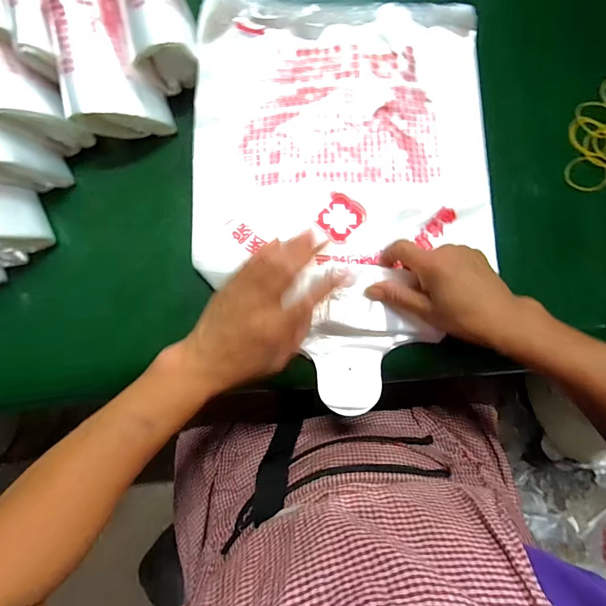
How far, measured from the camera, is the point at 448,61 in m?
0.365

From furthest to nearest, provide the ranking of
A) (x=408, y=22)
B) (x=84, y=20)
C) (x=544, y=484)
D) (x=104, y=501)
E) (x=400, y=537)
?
(x=544, y=484) → (x=408, y=22) → (x=84, y=20) → (x=104, y=501) → (x=400, y=537)

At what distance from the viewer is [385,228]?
1.158 ft

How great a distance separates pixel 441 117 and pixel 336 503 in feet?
1.225

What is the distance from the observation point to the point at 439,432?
43.0 cm

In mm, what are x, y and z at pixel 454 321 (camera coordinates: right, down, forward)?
(123, 14, 287)

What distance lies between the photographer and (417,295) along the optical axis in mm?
303

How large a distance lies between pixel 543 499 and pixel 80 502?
3.573 feet

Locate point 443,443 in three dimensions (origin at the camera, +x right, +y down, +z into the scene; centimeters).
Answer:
(16.0, 15.6, 41.1)

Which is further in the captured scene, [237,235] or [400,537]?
[237,235]

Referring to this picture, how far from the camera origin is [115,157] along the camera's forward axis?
39.2cm

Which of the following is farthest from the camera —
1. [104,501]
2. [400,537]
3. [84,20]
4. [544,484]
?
[544,484]

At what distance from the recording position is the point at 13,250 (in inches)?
13.96

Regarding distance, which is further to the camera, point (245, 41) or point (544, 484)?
point (544, 484)

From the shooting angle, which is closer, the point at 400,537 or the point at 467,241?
the point at 400,537

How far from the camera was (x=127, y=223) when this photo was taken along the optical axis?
414mm

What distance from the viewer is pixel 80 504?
0.864 feet

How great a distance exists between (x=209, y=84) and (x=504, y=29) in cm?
77.8

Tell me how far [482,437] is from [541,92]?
0.711m

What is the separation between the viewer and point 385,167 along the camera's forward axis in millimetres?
360

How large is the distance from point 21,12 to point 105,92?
8.8 cm

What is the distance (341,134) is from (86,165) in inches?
10.68

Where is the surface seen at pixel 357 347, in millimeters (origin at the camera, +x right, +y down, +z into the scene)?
(52, 40, 338)
